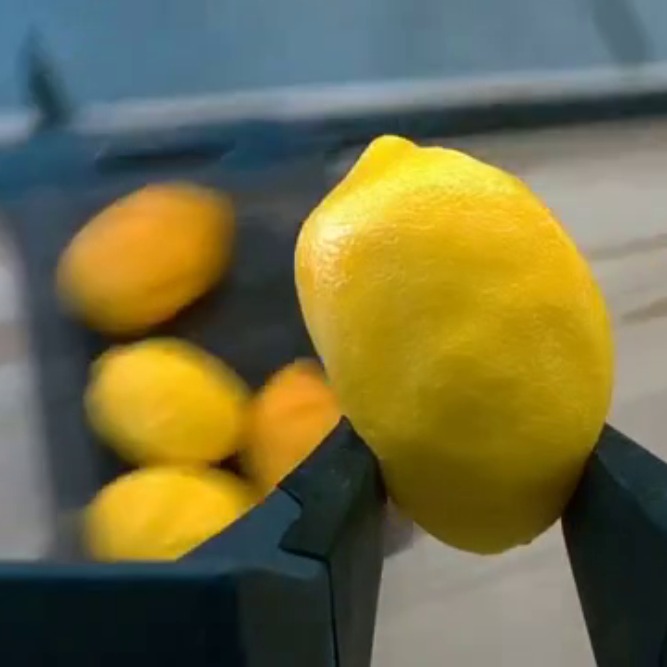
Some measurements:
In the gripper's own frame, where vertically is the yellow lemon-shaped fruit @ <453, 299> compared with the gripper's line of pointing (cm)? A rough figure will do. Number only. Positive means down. -3
